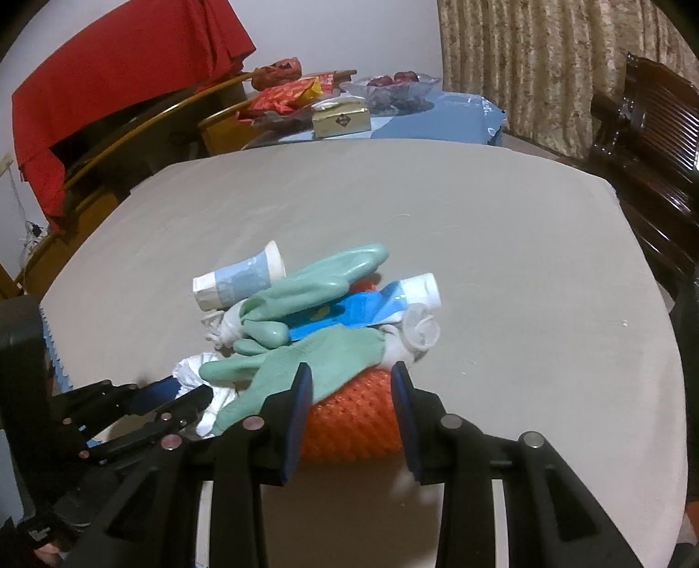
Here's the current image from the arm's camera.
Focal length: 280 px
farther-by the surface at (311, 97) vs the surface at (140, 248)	19.7 cm.
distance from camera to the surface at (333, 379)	14.1 cm.
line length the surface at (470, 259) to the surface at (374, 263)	10.2 cm.
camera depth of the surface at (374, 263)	20.5 cm.
